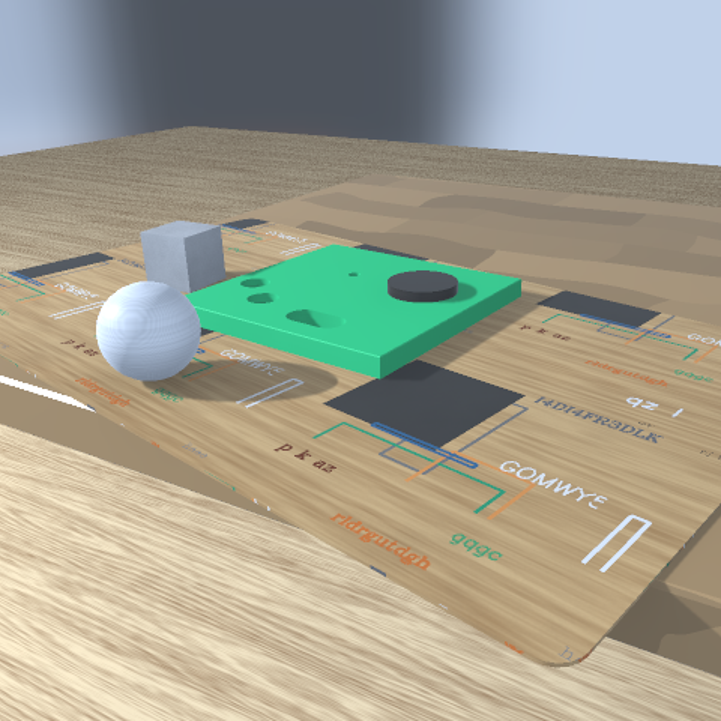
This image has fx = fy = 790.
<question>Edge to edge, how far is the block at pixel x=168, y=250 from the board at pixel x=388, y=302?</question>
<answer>2.7 centimeters</answer>
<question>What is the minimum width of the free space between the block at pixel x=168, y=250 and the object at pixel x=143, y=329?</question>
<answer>10.2 centimeters</answer>
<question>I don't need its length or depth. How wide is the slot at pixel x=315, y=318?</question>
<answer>1.8 centimeters</answer>
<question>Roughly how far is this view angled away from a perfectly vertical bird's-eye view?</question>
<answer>67°</answer>
